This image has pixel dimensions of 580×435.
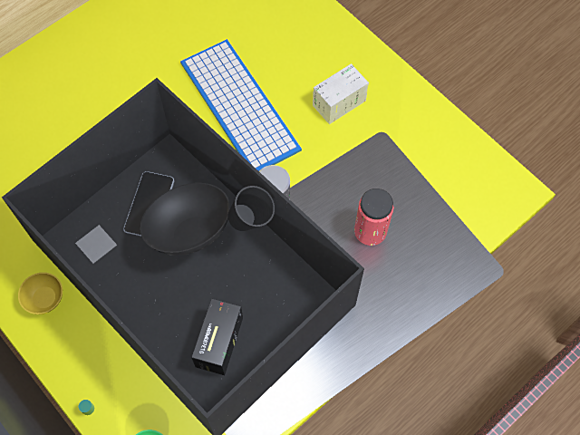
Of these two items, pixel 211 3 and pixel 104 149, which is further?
pixel 211 3

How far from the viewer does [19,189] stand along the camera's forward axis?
163.3 cm

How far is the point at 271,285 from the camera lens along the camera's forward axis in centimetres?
177.1

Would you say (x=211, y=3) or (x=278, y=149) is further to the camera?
(x=211, y=3)

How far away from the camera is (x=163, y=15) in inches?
81.66

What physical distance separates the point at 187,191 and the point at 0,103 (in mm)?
546

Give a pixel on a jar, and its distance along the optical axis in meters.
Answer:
(373, 217), 1.681 meters

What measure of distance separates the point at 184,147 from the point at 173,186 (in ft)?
0.335

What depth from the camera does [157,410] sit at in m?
1.666

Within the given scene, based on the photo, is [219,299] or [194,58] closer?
[219,299]

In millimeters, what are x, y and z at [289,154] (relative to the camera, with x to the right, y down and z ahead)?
(-1, -145, 1896)

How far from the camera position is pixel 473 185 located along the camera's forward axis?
1.879 metres

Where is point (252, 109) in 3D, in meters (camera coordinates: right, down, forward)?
(-0.089, -0.255, 1.945)

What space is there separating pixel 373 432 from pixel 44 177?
125.9 centimetres

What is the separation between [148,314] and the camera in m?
1.744

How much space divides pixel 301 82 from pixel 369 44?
0.659 feet

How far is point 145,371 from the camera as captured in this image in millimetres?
1699

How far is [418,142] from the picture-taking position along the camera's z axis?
1.924 meters

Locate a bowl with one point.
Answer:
[40,293]
